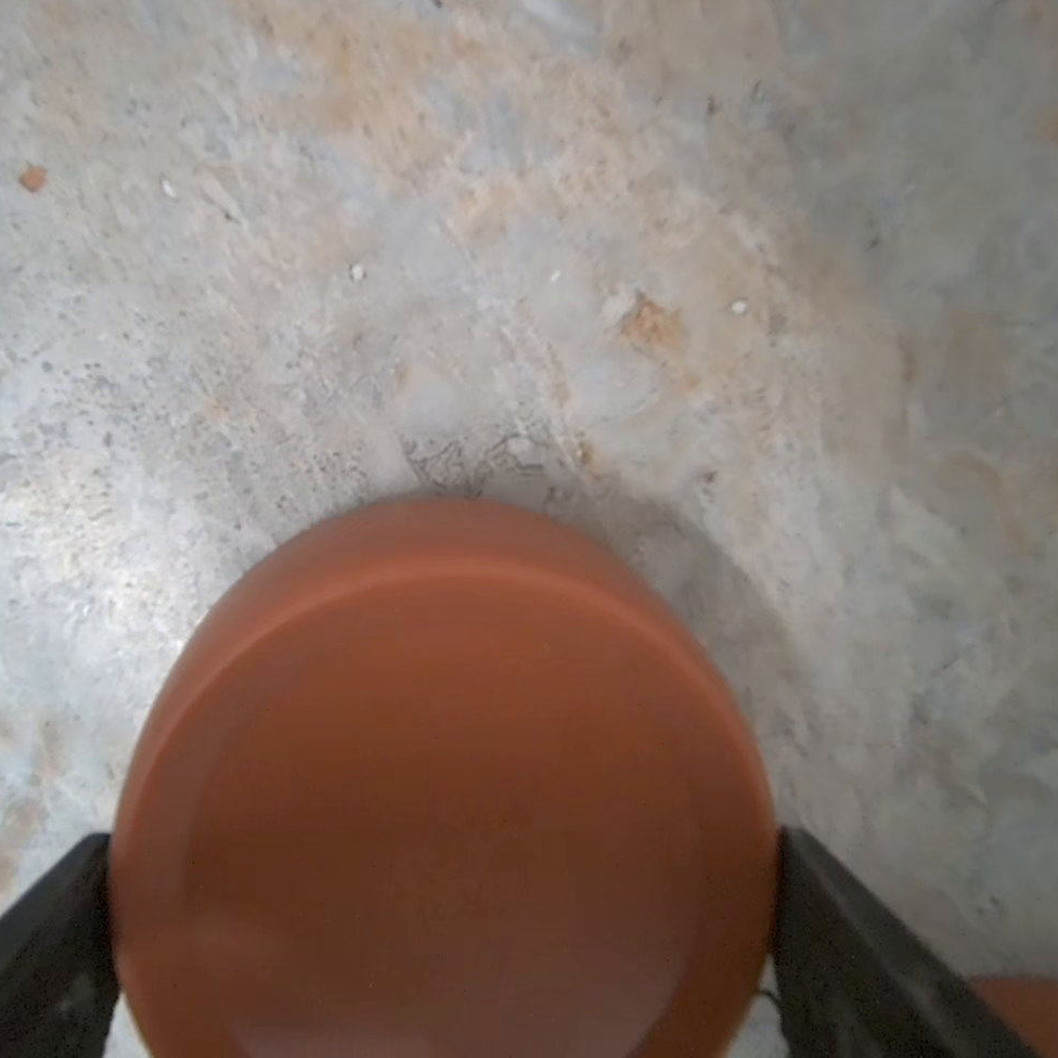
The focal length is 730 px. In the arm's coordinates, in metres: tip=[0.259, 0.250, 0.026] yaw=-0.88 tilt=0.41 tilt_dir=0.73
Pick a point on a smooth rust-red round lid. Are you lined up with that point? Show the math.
Smooth rust-red round lid: pixel (446, 838)
Spot straight below the gripper: (436, 863)
Gap right in the image ≈ 0.001 m
Gap up in the image ≈ 0.011 m
Image right, in the arm's axes = (cos(yaw), sin(yaw)) = (cos(-0.88), sin(-0.88)) = (0.637, -0.771)
Image up, in the arm's axes = (-sin(yaw), cos(yaw)) = (0.771, 0.637)
Move = gap right × image right + gap up × image up = 0.001 × (0.637, -0.771) + 0.011 × (0.771, 0.637) = (0.009, 0.006) m
New position = tip + move = (0.259, 0.250) + (0.009, 0.006) = (0.268, 0.256) m
Length of the move = √(0.009² + 0.006²) = 0.011 m
Lined up (within 0.02 m)? 0.011 < 0.02, so yes
